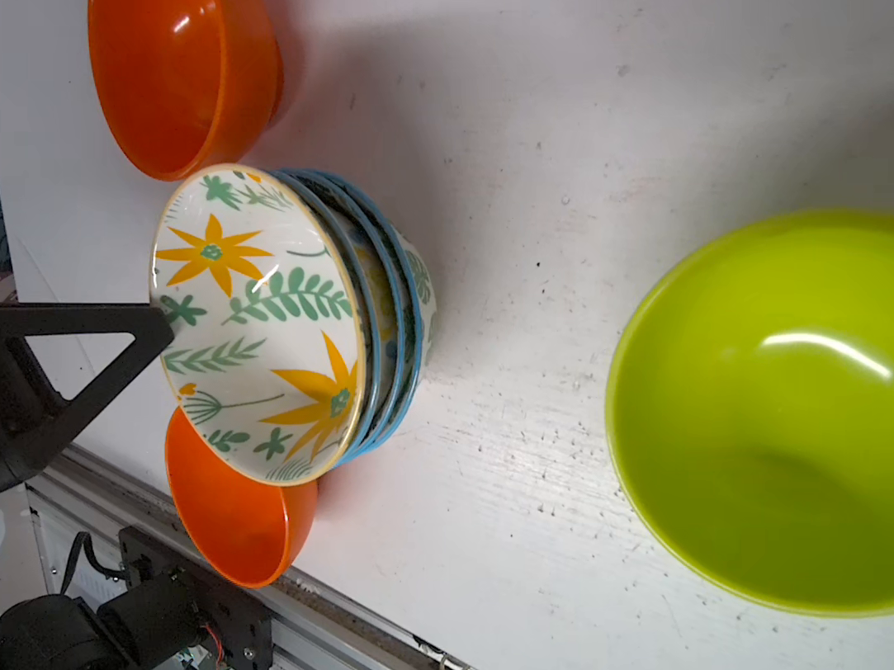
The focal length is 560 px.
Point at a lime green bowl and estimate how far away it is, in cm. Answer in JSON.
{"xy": [844, 410], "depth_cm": 19.0}
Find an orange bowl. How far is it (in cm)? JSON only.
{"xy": [183, 53], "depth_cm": 30.1}
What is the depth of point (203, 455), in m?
0.349
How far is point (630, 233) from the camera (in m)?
0.223
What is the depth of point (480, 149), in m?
0.248
